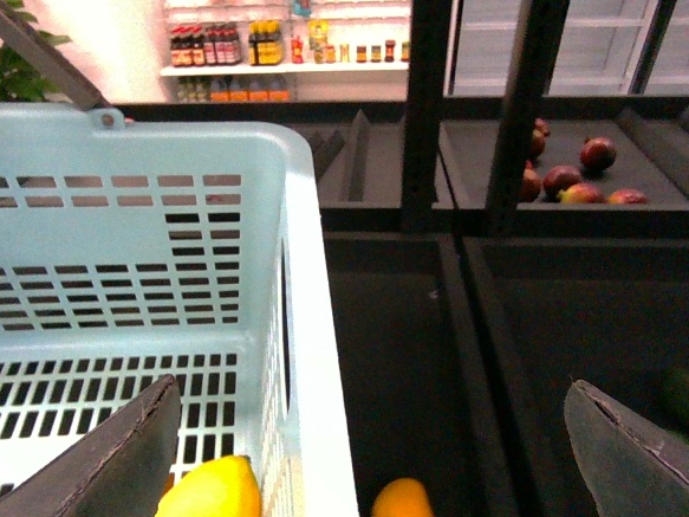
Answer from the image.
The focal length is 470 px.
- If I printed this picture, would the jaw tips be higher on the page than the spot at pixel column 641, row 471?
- Yes.
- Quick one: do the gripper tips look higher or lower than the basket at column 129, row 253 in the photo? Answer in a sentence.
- In the photo, the gripper tips appear lower than the basket at column 129, row 253.
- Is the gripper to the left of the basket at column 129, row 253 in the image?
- no
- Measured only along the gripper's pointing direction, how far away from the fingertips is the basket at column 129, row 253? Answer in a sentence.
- In the pointing direction, the distance still to close between the jaws and the basket at column 129, row 253 is 9.2 inches.
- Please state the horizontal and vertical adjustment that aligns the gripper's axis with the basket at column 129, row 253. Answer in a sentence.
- It's 6.2 inches to the left and 3.1 inches down in the gripper's frame.
